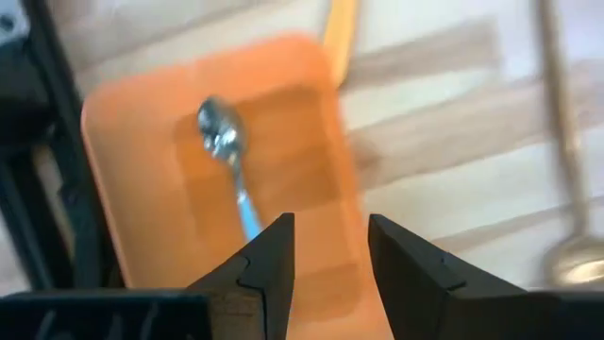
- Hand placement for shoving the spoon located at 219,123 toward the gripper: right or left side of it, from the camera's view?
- left
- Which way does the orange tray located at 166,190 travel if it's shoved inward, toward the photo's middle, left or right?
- right
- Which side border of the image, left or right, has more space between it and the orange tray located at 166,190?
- right
